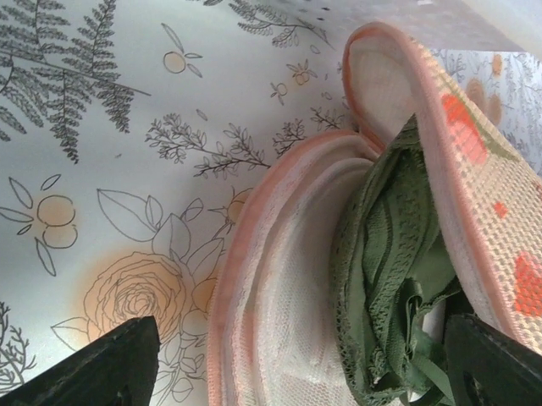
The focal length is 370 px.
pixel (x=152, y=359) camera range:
9.4 cm
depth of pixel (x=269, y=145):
16.9 cm
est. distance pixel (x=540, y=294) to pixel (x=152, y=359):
10.9 cm
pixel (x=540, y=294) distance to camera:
10.1 cm
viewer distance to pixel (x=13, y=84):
11.2 cm
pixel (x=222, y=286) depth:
14.1 cm
